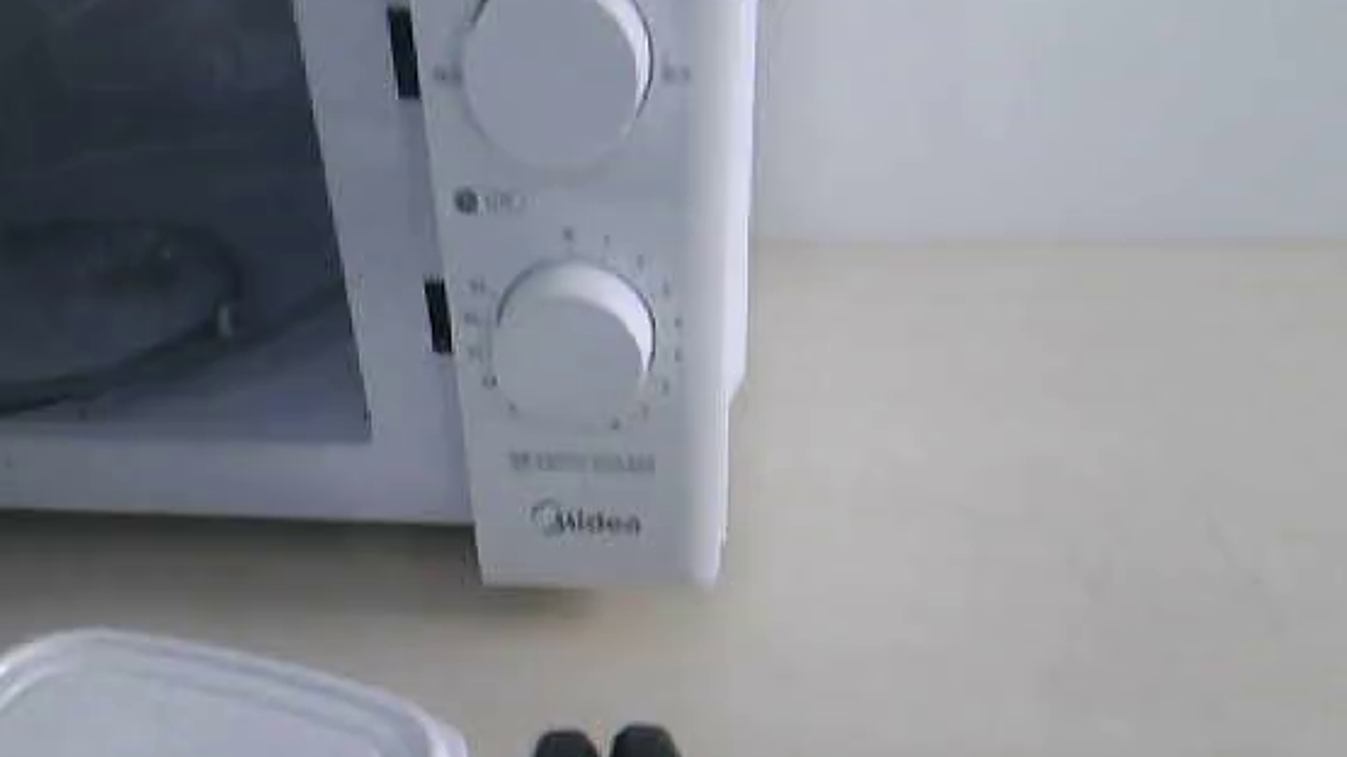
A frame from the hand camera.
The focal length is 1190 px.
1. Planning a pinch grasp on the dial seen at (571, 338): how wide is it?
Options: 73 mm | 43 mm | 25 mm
43 mm
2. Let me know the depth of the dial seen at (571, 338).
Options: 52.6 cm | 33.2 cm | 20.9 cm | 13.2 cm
33.2 cm
